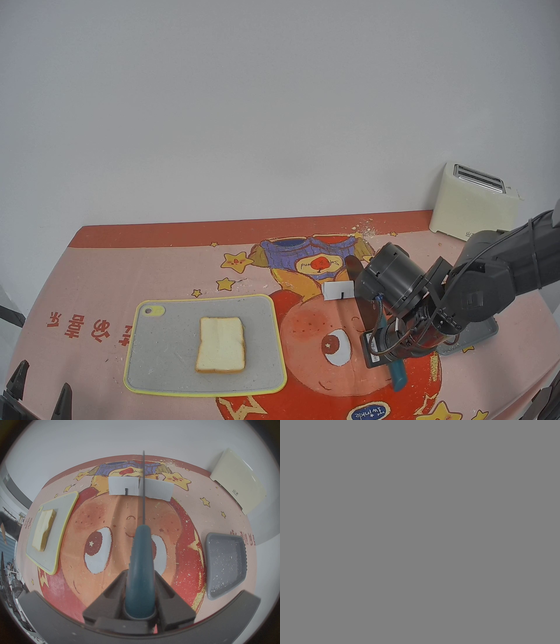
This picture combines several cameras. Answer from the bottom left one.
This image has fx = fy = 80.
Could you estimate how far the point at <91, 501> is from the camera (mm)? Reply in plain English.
Close to 135 millimetres.
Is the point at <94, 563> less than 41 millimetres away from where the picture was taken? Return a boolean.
False
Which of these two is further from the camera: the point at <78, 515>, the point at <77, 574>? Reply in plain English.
The more distant is the point at <78, 515>.
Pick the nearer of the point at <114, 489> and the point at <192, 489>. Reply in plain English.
The point at <114, 489> is closer.
